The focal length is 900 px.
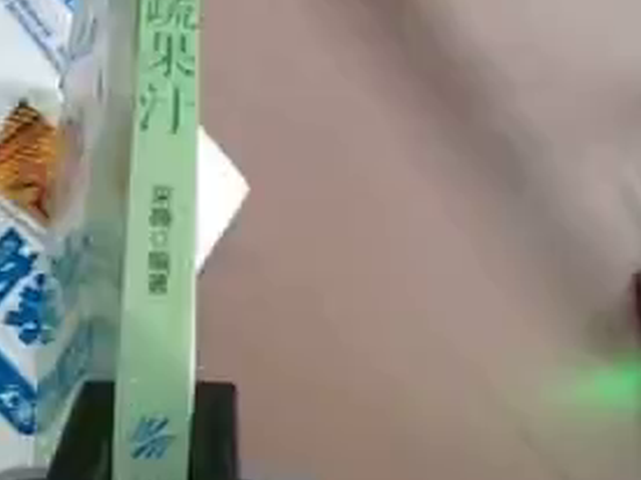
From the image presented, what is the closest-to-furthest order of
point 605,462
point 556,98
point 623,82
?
point 605,462 < point 556,98 < point 623,82

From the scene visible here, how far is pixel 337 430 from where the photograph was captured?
20.42 inches

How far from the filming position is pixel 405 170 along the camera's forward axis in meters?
0.652

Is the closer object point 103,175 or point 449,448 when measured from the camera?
point 103,175

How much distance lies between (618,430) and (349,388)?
375 millimetres

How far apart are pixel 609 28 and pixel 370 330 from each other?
72.0cm

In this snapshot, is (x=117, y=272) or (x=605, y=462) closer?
(x=117, y=272)

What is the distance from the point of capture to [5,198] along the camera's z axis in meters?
0.324

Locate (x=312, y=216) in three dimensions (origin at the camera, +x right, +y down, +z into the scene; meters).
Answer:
(-0.006, -0.015, 0.549)

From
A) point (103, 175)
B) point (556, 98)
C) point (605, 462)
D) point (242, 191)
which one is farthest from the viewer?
point (556, 98)

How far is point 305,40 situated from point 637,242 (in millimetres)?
536

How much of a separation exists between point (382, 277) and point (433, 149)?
0.143 m

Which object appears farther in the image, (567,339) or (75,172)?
(567,339)

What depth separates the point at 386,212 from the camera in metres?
0.618

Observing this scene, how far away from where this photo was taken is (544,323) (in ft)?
2.503

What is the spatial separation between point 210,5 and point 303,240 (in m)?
0.150

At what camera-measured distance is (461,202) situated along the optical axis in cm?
70.3

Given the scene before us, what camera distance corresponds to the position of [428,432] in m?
0.590

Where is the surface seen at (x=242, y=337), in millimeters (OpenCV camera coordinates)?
(-41, 50, 474)

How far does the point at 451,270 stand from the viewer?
666 millimetres

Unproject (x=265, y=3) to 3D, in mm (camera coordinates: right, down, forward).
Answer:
(-35, -153, 569)

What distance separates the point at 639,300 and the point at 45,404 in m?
0.825

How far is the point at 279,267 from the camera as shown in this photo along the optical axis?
0.513 metres
